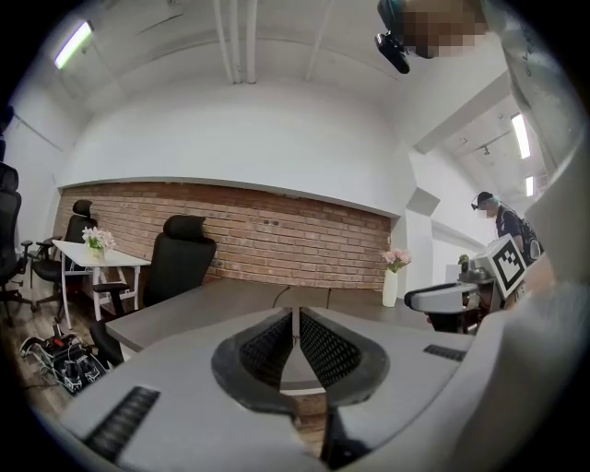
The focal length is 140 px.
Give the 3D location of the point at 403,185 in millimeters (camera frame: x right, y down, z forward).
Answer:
(1003, -473, 1093)

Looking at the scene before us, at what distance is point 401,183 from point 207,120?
1.930 meters

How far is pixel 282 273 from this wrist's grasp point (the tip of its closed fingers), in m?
0.927

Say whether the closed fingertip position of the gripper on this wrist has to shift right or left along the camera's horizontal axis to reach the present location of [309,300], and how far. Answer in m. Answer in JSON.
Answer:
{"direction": "right", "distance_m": 0.054}

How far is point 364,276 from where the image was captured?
3.649ft

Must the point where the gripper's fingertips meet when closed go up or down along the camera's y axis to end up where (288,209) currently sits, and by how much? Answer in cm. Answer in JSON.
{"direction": "up", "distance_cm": 25.8}

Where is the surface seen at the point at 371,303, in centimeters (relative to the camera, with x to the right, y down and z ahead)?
(40.5, 37.6, 67.0)

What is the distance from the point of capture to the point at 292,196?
110.5cm

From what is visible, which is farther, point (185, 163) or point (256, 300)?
point (185, 163)

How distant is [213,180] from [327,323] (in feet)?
3.726

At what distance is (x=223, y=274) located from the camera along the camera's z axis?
925 mm

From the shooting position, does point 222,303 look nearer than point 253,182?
Yes

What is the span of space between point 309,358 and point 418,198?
1.478m

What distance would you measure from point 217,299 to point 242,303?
0.113m

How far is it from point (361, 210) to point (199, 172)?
1.387m

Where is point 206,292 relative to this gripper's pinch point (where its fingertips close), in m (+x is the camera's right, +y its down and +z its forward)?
(-0.421, 0.208, 0.435)

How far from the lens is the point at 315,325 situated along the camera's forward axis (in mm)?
85

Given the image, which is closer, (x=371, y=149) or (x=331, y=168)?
(x=331, y=168)

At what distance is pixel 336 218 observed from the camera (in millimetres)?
1144

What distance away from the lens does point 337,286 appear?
1.058 metres

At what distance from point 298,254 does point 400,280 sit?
3.026ft

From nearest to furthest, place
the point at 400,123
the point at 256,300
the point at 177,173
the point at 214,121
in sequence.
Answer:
the point at 256,300 → the point at 177,173 → the point at 214,121 → the point at 400,123

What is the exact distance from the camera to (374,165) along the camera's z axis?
3.759ft

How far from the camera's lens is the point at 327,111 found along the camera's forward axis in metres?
1.172

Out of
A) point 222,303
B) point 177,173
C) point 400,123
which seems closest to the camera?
point 222,303

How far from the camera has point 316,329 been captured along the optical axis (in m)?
0.084

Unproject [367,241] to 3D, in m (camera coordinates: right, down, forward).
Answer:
(0.625, 0.049, 1.166)
